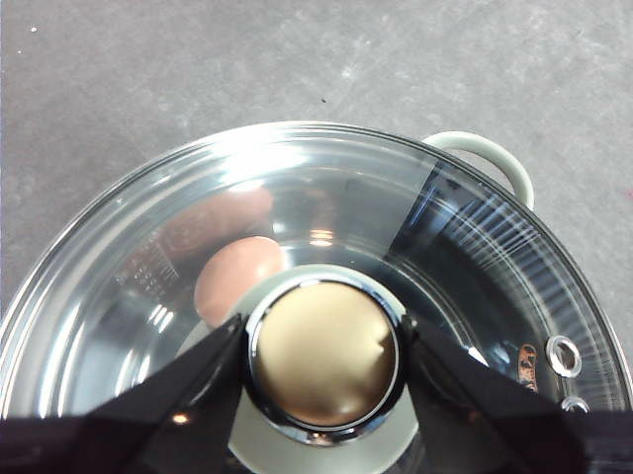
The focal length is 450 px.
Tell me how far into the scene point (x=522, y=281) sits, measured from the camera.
Looks like 8.3 in.
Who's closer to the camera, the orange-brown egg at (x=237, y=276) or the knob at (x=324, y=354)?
the knob
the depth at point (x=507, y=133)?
Close to 15.8 in.
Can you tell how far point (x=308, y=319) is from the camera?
Maybe 4.5 in.
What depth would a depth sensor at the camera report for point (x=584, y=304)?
I'd say 7.7 in.
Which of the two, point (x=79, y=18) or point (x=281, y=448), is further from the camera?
Point (x=79, y=18) is more distant.
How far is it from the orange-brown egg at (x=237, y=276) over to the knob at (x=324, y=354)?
Roughly 4.6 in.
